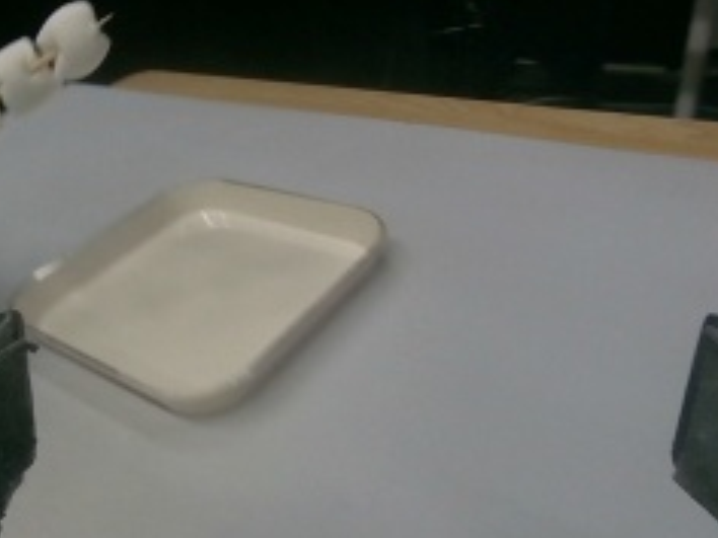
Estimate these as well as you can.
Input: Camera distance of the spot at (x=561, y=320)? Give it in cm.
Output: 28.6 cm or so.
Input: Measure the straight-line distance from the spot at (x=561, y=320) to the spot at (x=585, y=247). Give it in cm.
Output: Looks like 5.6 cm.
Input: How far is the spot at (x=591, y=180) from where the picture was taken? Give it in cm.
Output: I'd estimate 37.8 cm.
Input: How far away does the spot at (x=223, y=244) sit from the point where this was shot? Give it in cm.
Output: About 36.2 cm from the camera.
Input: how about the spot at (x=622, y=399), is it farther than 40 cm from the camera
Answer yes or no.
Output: no
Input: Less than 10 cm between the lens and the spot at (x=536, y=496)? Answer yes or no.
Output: no
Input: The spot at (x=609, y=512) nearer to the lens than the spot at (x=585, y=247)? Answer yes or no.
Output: yes
